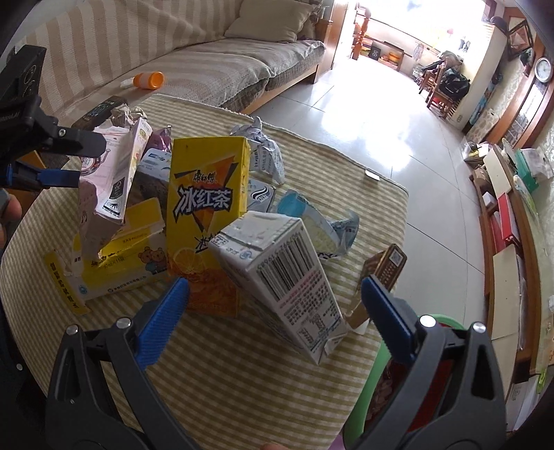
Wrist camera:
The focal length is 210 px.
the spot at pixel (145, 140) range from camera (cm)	19
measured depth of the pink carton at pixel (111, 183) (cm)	14
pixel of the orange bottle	(149, 80)
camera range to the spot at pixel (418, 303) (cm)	64
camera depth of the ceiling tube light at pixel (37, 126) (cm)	ceiling tube light not found
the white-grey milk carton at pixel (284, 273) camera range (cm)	10
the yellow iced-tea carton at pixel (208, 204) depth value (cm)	14
